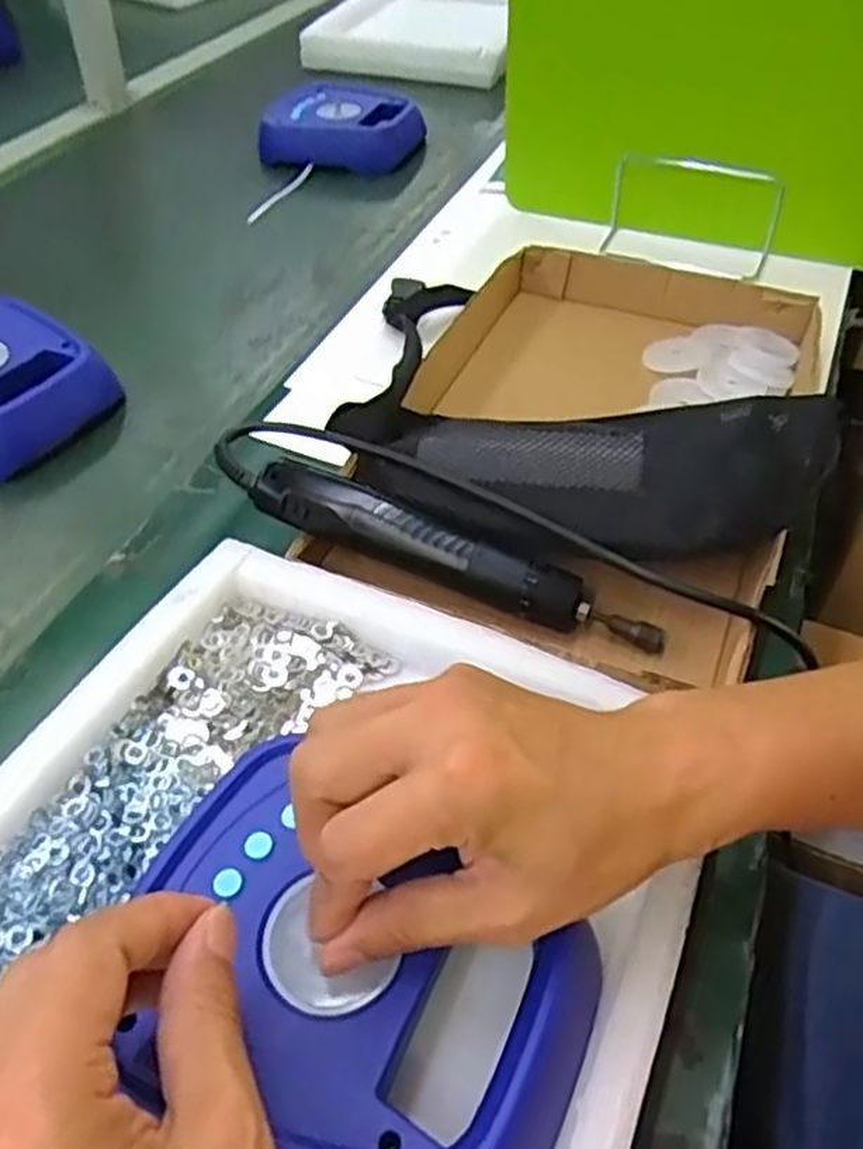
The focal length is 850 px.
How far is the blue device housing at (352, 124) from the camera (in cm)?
96.5
